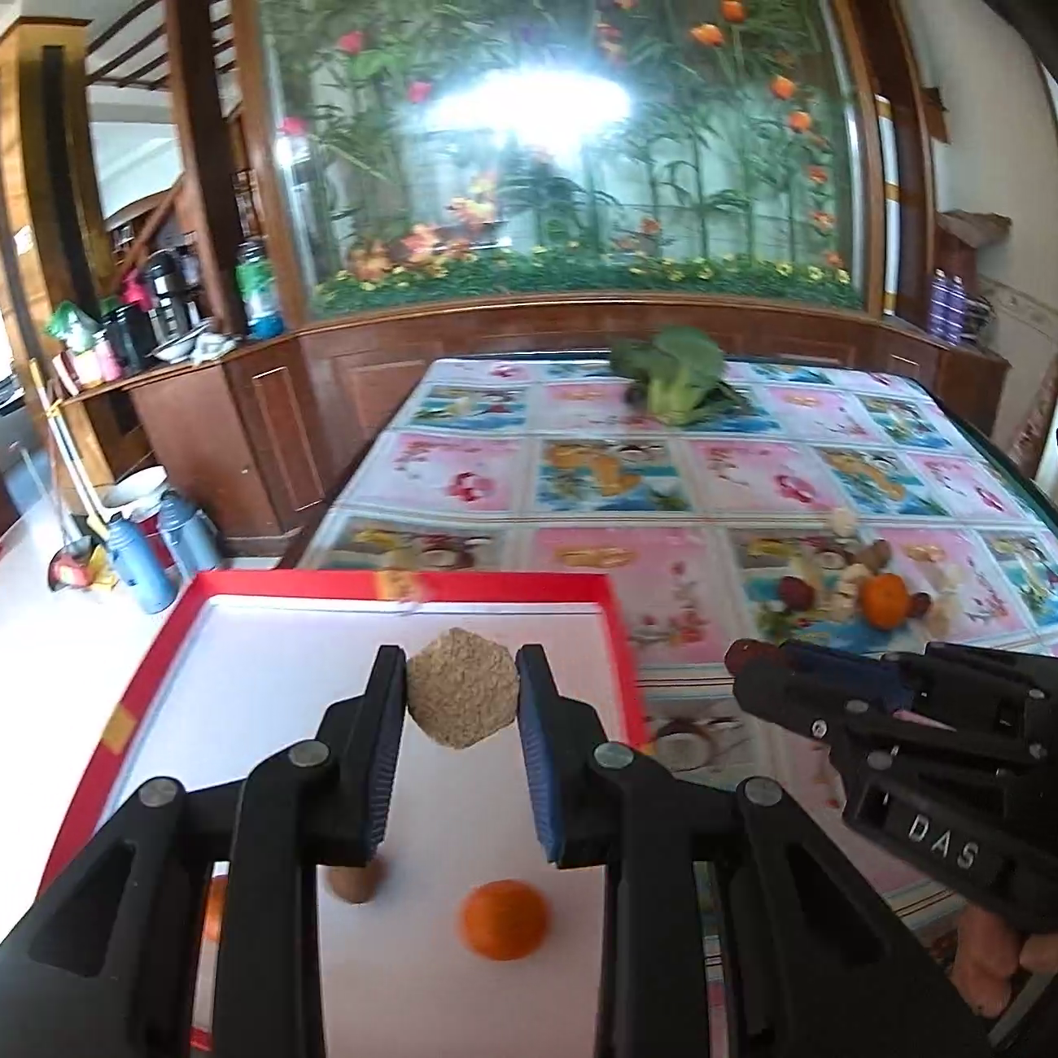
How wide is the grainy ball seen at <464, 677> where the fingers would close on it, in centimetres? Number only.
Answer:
2.6
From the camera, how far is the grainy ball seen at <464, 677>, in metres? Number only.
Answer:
0.109
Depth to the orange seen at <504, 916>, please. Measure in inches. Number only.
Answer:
5.2
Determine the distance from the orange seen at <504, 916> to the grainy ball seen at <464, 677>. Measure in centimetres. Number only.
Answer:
10.0
